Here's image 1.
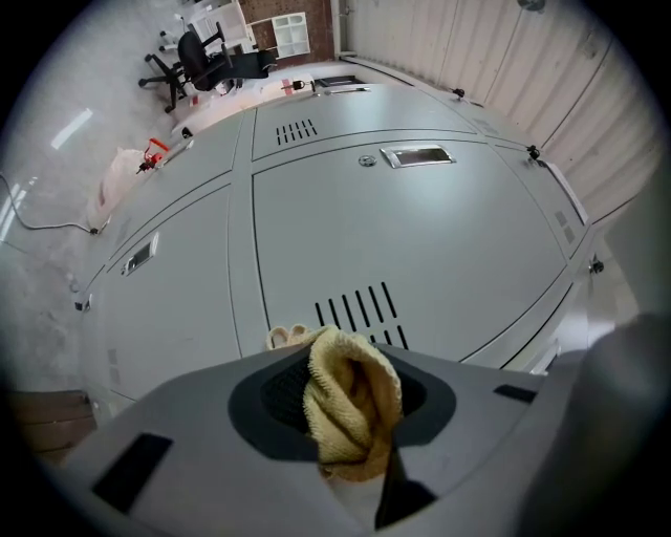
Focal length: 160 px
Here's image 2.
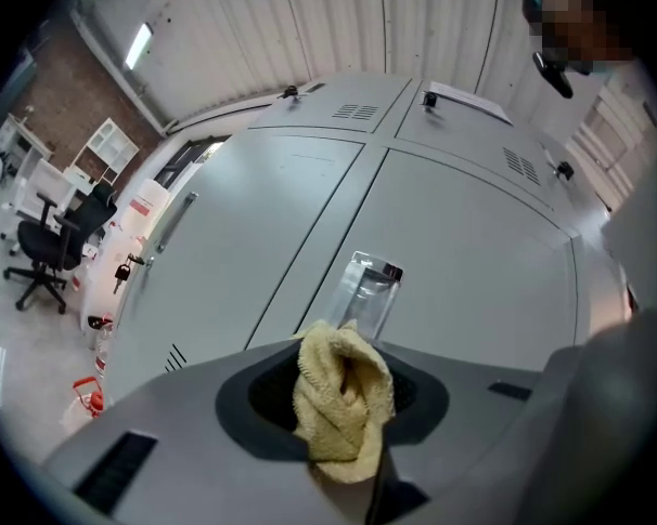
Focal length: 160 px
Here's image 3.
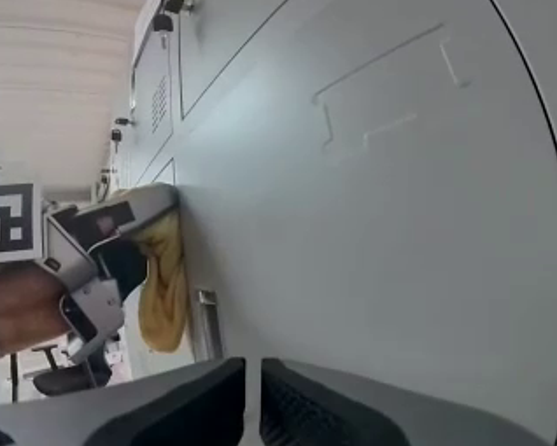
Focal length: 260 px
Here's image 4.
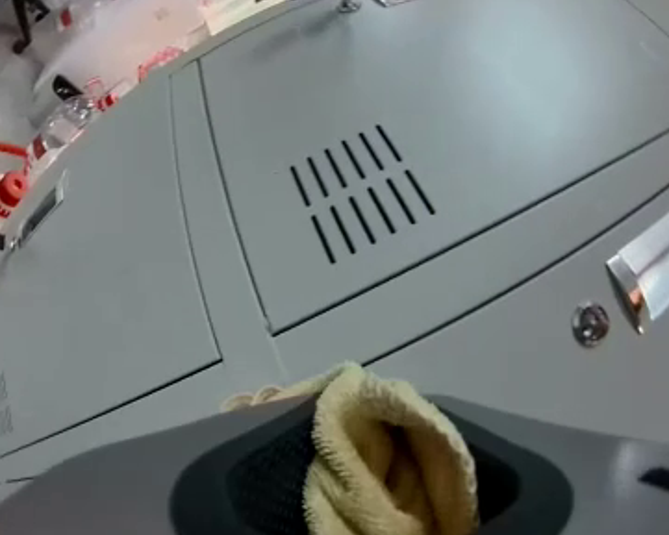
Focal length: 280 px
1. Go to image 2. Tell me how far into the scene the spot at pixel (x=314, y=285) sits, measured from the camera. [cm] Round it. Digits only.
13
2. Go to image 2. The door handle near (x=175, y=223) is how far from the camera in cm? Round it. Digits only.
19
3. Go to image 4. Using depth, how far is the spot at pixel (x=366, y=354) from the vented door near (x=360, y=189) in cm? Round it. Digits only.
8
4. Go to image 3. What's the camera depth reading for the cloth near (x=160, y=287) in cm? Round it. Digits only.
25
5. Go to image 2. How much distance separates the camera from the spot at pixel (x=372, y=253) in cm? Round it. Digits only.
13
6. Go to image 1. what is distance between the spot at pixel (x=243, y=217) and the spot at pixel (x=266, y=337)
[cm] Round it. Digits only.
12
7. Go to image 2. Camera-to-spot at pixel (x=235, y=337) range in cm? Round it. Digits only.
12
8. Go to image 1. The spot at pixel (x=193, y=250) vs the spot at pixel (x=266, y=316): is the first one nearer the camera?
No.
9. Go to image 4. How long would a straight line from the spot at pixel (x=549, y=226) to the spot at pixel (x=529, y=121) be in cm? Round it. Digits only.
7
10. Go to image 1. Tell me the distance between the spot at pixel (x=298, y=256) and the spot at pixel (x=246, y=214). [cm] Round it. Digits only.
8
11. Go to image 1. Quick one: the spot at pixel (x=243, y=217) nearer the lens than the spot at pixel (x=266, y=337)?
No.
